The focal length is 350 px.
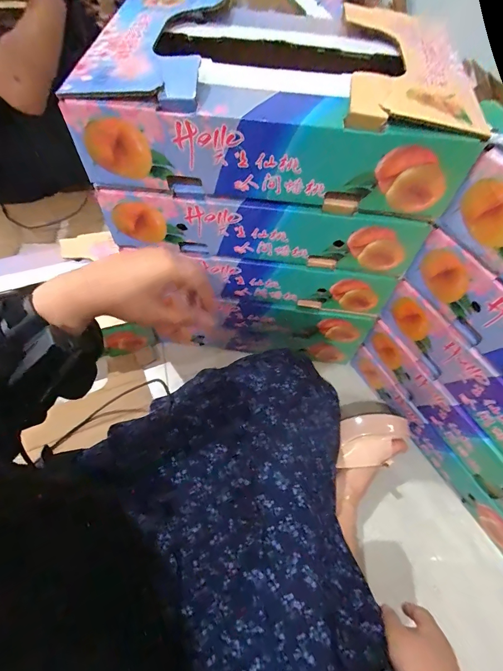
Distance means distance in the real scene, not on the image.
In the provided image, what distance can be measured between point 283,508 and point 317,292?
0.301m

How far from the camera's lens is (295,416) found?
0.453 meters

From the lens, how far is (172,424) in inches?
18.09

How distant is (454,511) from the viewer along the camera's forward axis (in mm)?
591

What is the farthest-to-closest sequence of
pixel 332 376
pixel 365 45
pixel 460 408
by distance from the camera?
1. pixel 332 376
2. pixel 460 408
3. pixel 365 45

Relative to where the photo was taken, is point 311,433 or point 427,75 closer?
point 427,75

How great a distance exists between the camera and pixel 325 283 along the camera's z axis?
1.674ft

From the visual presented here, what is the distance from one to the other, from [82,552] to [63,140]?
2.790 feet

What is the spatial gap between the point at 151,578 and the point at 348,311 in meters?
0.436

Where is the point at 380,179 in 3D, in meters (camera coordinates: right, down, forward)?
(0.130, -0.158, 0.360)

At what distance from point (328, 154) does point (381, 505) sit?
545 mm

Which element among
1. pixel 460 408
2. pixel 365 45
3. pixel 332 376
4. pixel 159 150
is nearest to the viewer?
pixel 159 150

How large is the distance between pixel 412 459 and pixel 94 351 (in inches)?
22.13

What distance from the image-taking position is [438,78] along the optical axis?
35.8 centimetres

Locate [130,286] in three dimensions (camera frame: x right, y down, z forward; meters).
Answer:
(-0.114, -0.046, 0.330)

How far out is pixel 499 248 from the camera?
35.6 cm

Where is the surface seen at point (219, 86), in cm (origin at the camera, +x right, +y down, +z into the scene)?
(-3.1, -24.3, 34.9)

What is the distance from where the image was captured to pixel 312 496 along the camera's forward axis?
0.429m

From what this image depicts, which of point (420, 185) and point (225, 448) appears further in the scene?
point (225, 448)

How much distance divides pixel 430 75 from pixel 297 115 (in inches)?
5.96

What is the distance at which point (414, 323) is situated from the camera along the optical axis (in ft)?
1.670

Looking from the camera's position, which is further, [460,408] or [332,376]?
[332,376]

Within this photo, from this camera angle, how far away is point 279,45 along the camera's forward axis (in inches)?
15.87
